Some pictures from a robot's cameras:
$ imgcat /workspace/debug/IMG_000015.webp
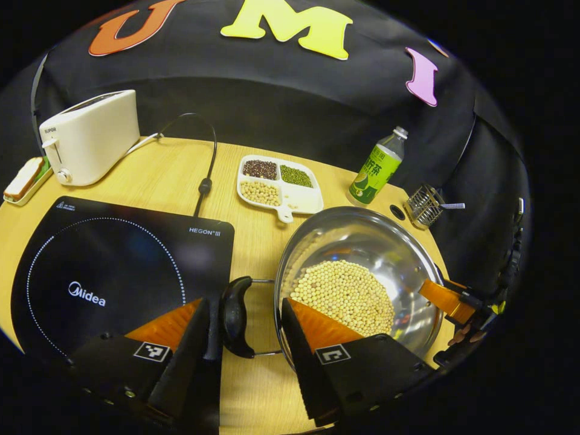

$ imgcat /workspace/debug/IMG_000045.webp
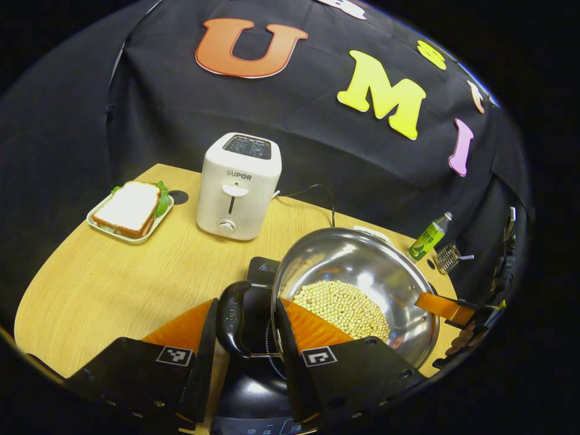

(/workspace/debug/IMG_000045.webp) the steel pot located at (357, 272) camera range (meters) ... 0.260
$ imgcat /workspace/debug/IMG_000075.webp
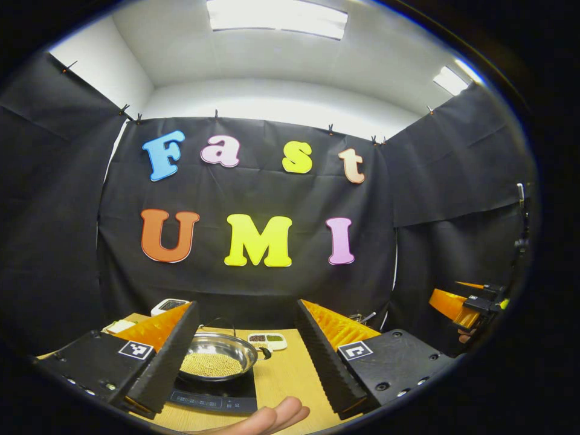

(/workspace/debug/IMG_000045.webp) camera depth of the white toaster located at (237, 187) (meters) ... 0.258
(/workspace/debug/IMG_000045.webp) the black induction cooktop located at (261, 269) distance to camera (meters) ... 0.243
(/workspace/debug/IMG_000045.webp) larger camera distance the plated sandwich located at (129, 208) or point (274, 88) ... point (274, 88)
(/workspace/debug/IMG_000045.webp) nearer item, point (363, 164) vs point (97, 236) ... point (97, 236)
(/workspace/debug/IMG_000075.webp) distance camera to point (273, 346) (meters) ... 0.590
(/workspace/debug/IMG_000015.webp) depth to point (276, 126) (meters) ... 0.494
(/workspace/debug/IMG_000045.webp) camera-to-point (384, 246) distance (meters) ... 0.264
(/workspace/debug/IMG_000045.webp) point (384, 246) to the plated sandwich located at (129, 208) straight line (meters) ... 0.396
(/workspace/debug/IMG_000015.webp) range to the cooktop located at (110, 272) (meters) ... 0.108
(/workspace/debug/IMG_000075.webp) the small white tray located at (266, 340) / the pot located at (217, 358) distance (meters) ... 0.255
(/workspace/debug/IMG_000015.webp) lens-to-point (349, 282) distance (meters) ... 0.230
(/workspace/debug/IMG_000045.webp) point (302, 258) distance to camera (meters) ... 0.222
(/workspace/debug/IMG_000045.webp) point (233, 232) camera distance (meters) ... 0.303
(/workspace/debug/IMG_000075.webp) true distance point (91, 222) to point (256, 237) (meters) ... 0.893
